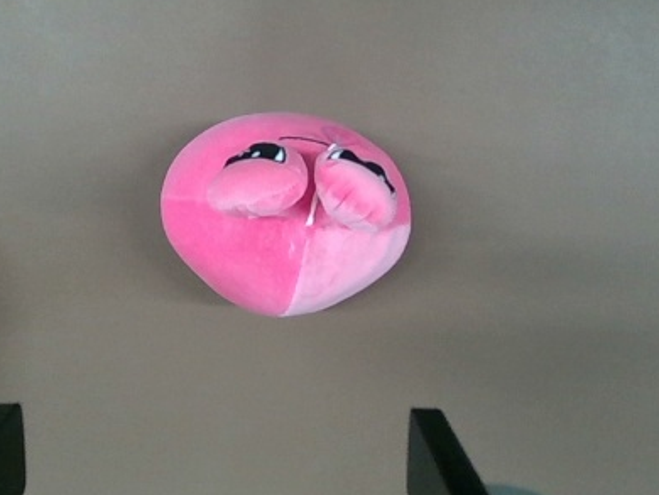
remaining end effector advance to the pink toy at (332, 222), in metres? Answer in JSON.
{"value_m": 0.251}
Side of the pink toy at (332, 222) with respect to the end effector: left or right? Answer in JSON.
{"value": "right"}
